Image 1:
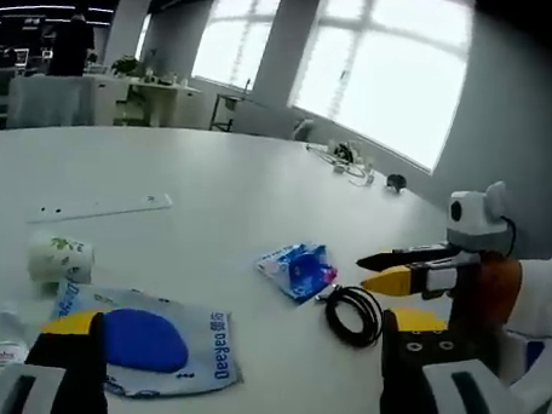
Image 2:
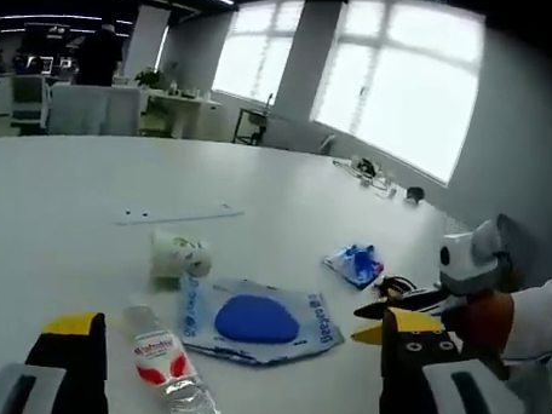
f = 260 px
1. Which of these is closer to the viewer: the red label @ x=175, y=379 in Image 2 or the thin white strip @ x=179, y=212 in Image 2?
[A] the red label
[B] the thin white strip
A
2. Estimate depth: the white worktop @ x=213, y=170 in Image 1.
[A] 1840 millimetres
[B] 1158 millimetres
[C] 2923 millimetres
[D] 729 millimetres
D
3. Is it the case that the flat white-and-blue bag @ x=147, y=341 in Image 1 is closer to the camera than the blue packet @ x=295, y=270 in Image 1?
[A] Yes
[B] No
A
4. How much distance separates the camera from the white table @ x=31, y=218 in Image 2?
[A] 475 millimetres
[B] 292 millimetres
B
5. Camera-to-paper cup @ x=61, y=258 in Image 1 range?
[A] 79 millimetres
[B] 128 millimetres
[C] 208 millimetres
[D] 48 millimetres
C
